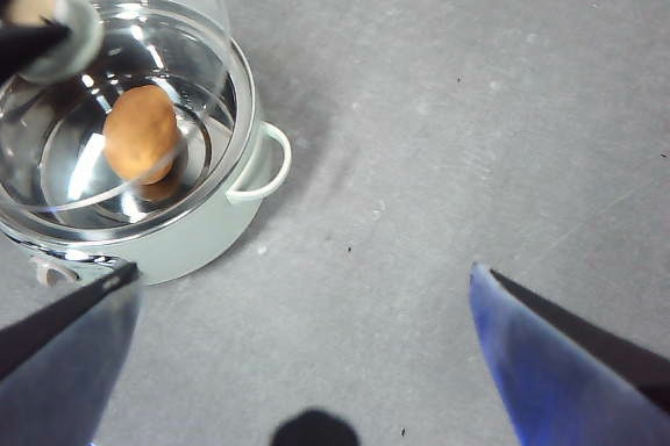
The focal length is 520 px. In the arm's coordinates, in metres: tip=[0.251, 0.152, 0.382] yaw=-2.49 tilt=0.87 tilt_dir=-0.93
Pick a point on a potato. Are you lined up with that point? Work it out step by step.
Potato: pixel (141, 134)
Where the gripper would land, going straight down: (295, 407)
Gap right in the picture ≈ -0.137 m
Gap up in the picture ≈ 0.204 m
Picture right, in the arm's axes = (cos(yaw), sin(yaw)) = (cos(-2.49), sin(-2.49)) = (-0.795, -0.606)
Picture up, in the arm's axes = (-sin(yaw), cos(yaw)) = (0.606, -0.795)
Move = gap right × picture right + gap up × picture up = -0.137 × (-0.795, -0.606) + 0.204 × (0.606, -0.795) = (0.233, -0.079) m
Target = tip + move = (0.251, 0.152) + (0.233, -0.079) = (0.484, 0.073) m
Length of the move = √(0.233² + (-0.079)²) = 0.246 m
Lined up (within 0.02 m)? 0.246 ≥ 0.02, so no
